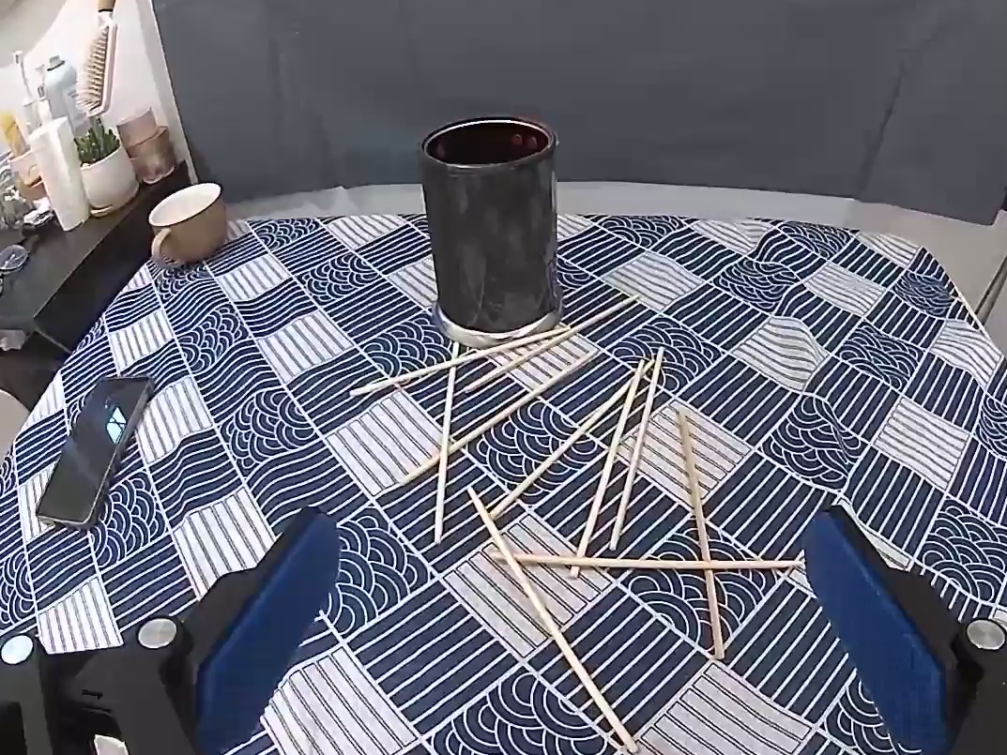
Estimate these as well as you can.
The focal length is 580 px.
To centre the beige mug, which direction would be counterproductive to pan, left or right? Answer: right
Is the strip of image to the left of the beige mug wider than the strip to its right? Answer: no
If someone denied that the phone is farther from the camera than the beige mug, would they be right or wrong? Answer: right
